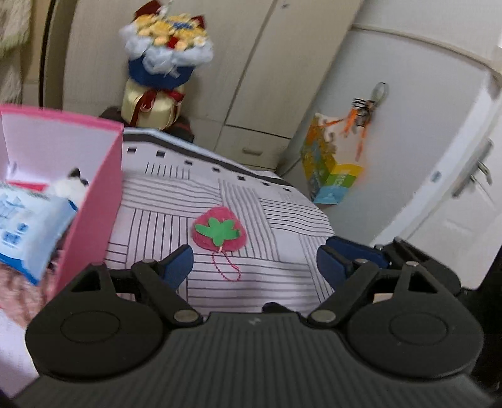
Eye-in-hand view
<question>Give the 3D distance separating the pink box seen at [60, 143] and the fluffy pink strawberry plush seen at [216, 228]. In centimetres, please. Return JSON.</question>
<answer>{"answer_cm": 22.3}</answer>
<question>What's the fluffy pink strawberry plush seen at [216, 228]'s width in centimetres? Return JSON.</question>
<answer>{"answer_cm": 5.8}</answer>
